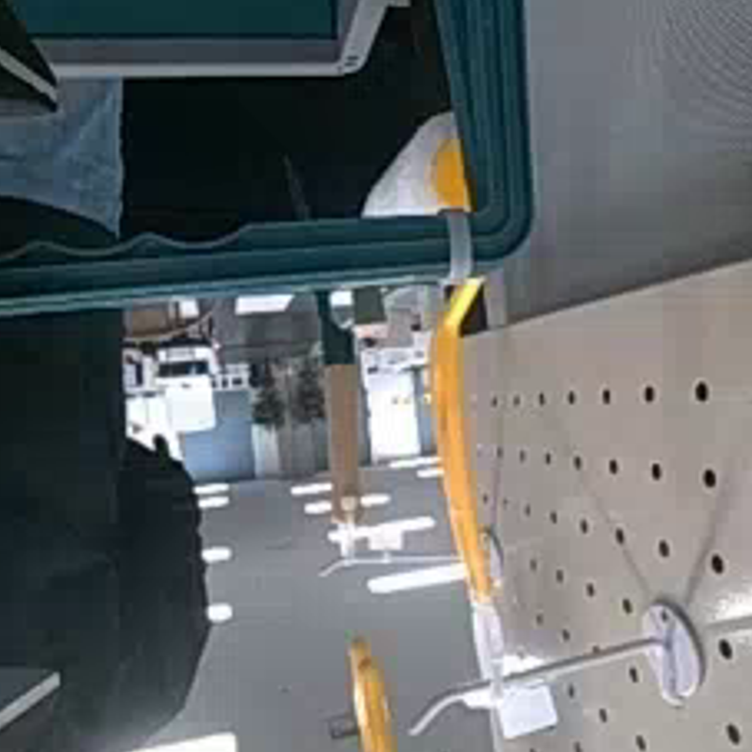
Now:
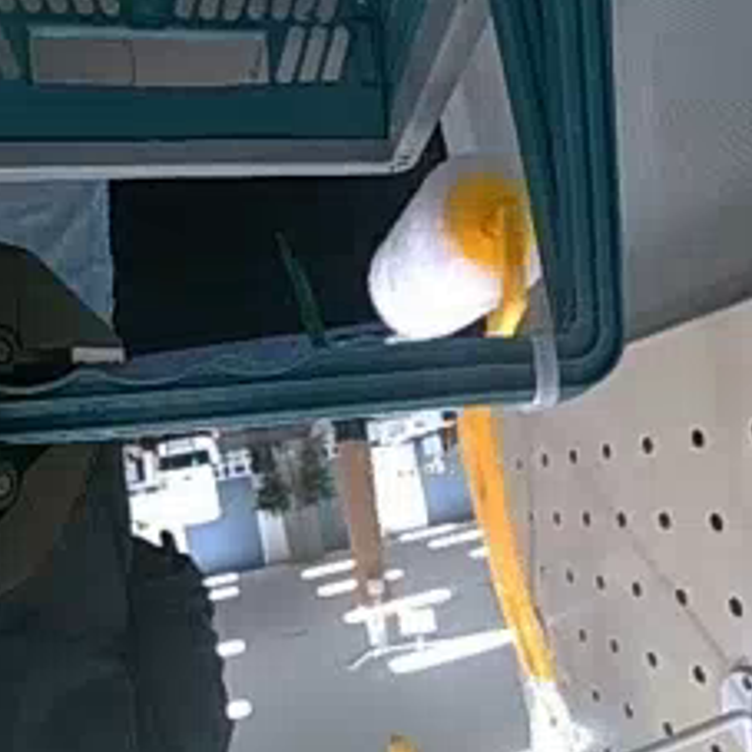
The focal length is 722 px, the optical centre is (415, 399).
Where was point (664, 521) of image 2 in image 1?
[613, 467]
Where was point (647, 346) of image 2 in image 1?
[611, 304]
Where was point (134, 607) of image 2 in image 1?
[123, 505]
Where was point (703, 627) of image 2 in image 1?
[635, 564]
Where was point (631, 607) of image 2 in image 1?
[577, 542]
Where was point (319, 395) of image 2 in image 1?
moved
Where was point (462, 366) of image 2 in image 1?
moved
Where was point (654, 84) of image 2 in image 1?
[656, 49]
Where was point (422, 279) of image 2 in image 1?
moved
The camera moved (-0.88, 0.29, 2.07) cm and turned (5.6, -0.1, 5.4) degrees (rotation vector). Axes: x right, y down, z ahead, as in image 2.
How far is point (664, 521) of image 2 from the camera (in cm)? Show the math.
In image 1: (613, 467)
Lens distortion: small
Without the rotation = (613, 467) rotated by (-5.6, 0.1, -5.4) degrees = (626, 520)
Disparity in x = 626 − 664 = -38 px
Pixels from centre = 626 − 415 = 211 px
Depth = (focal length × move right − pixels from centre × move ahead) ÷ disparity = (722 × (-0.88) − 211 × 2.07) ÷ (-38) = (-635.36 − 436.77) ÷ (-38) = -1072.13 ÷ (-38) = 28.2 cm
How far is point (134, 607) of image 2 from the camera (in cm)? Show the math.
In image 1: (123, 505)
Lens distortion: small
Without the rotation = (123, 505) rotated by (-5.6, 0.1, -5.4) degrees = (133, 606)
Disparity in x = 133 − 134 = -1 px, too small to triangulate
Depth by eye ≈ 81.5 cm
